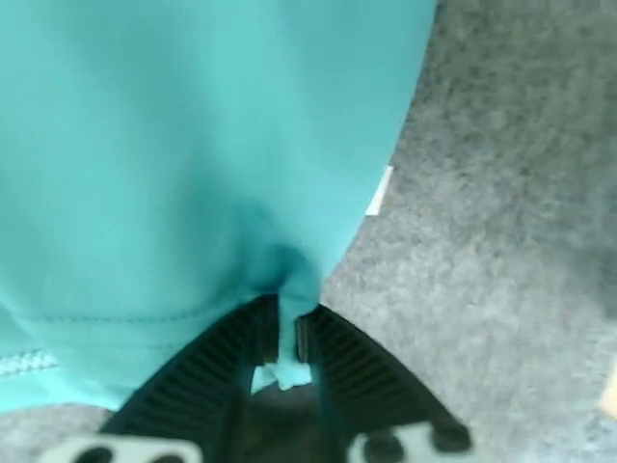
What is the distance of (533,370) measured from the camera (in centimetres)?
15.9

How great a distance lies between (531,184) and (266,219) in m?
0.076

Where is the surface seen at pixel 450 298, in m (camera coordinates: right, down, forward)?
(0.046, 0.021, 0.138)

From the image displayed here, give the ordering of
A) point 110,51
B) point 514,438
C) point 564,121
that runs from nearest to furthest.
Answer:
point 110,51
point 564,121
point 514,438

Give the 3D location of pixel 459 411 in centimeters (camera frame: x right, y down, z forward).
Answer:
(5.6, 6.6, 16.1)

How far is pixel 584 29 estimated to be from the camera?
0.355 ft

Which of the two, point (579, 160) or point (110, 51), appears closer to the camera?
point (110, 51)

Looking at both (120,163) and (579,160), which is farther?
(579,160)

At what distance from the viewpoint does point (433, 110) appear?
11.0cm

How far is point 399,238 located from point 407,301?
0.074 feet

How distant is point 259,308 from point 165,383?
0.036 m

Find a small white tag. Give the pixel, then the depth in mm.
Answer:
(381, 189), 115 mm

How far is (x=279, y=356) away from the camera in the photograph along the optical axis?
0.126 m

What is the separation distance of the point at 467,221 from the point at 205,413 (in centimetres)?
8.7

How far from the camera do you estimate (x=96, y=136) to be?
101mm

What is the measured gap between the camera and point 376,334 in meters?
0.138

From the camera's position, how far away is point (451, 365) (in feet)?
0.494

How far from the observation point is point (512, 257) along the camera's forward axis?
135 mm
